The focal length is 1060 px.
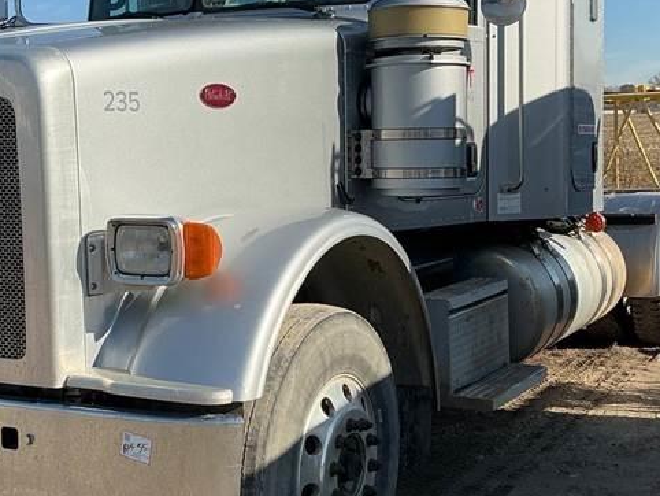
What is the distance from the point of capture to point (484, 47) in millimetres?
5308

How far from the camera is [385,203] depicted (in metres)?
4.66

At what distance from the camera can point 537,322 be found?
594cm

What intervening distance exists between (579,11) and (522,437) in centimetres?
259

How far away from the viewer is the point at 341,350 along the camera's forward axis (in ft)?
12.1

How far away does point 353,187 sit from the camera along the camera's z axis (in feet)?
14.9

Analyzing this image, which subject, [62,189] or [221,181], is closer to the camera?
[62,189]

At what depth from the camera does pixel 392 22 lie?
438cm

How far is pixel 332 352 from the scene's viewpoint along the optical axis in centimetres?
363

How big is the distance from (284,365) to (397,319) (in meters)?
1.13

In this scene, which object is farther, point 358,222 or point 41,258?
point 358,222

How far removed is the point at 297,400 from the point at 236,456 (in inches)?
14.2

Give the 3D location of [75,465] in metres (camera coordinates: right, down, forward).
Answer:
(-0.75, 0.64, 3.11)

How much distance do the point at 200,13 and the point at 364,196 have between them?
47.7 inches

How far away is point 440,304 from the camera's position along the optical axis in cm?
471

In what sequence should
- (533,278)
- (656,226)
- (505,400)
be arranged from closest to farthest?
(505,400) < (533,278) < (656,226)

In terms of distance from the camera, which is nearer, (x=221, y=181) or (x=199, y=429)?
(x=199, y=429)

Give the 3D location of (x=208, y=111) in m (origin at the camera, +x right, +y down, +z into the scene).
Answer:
(-0.42, -0.48, 3.65)

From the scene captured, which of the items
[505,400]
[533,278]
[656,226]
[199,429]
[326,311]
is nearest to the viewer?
[199,429]

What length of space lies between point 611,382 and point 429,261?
7.54 ft

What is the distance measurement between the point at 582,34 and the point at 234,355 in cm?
420

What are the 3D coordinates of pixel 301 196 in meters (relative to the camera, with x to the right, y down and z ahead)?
(-0.11, -0.20, 4.15)

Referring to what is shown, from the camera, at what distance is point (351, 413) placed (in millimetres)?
3764
